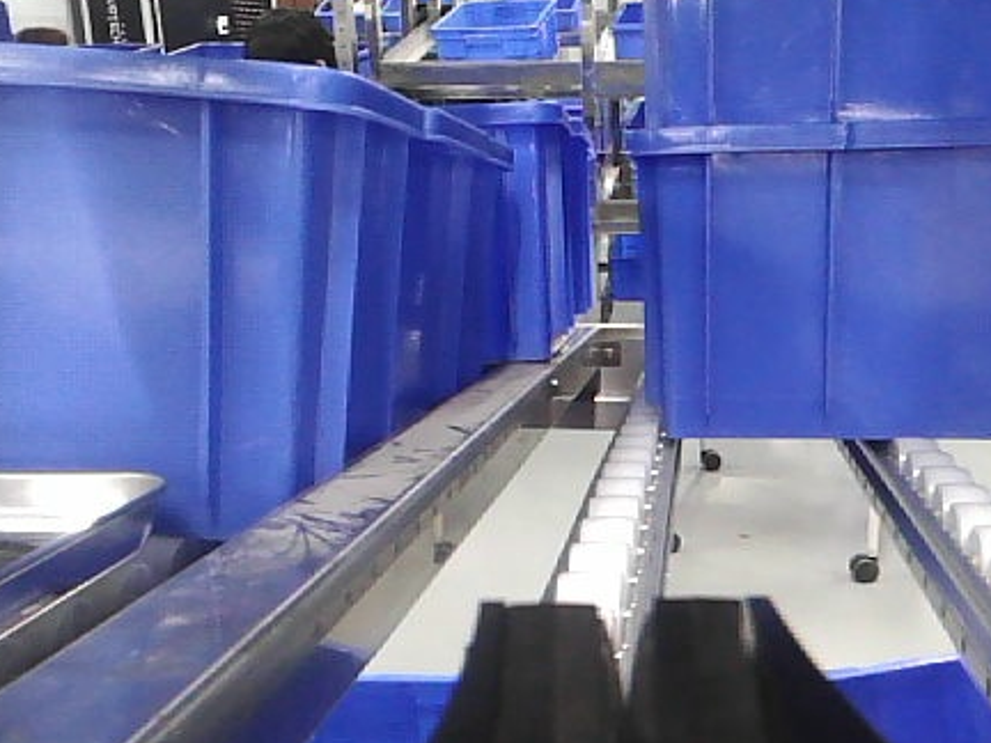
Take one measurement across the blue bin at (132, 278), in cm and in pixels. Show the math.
Actual size ≈ 14.1 cm
Edges: (118, 468), (149, 59)
Size in the image = √((149 − 118)² + (468 − 59)²) = 410 px
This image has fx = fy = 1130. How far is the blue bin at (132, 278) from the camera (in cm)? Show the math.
Distance from the camera = focal length × actual size ÷ size in the image = 1130 × 14.1 ÷ 410 = 38.9 cm
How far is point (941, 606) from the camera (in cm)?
45.0
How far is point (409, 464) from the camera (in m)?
0.43
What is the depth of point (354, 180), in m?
0.42
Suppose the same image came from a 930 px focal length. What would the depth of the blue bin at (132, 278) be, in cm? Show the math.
Distance from the camera = focal length × actual size ÷ size in the image = 930 × 14.1 ÷ 410 = 32.0 cm
